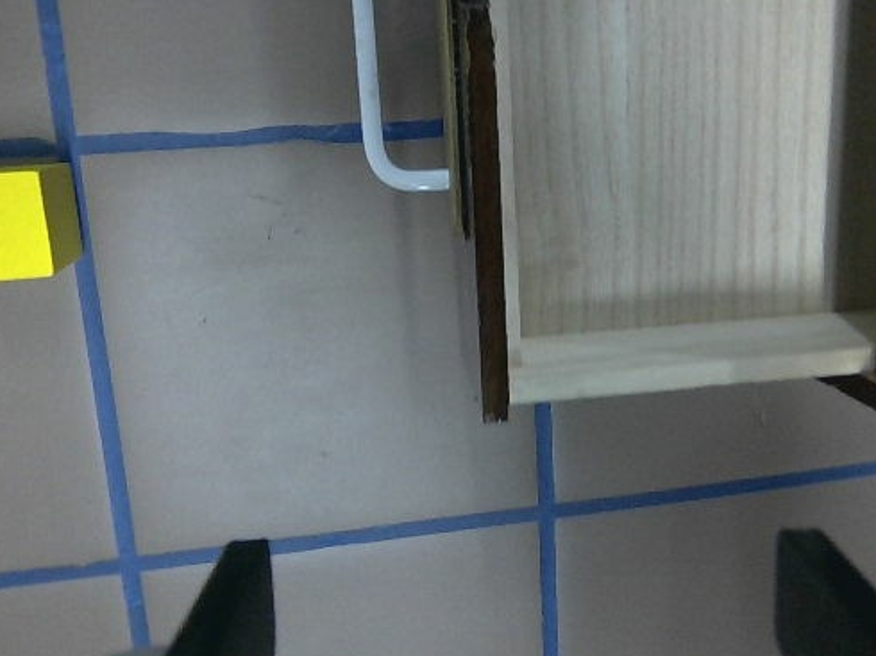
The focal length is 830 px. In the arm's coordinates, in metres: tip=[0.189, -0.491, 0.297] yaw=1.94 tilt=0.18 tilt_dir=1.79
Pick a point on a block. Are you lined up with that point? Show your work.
Block: at (2, 222)
Spot straight below the gripper: (383, 287)
Gap right in the picture ≈ -0.174 m
Gap up in the picture ≈ 0.048 m
Picture right, in the arm's axes = (cos(yaw), sin(yaw)) = (cos(1.94), sin(1.94)) = (-0.361, 0.933)
Picture up, in the arm's axes = (-sin(yaw), cos(yaw)) = (-0.933, -0.361)
Move = gap right × picture right + gap up × picture up = -0.174 × (-0.361, 0.933) + 0.048 × (-0.933, -0.361) = (0.018, -0.180) m
New position = tip + move = (0.189, -0.491) + (0.018, -0.180) = (0.207, -0.671) m
Distance to move = √(0.018² + (-0.180)²) = 0.181 m
Lined up (within 0.02 m)? 0.181 ≥ 0.02, so no
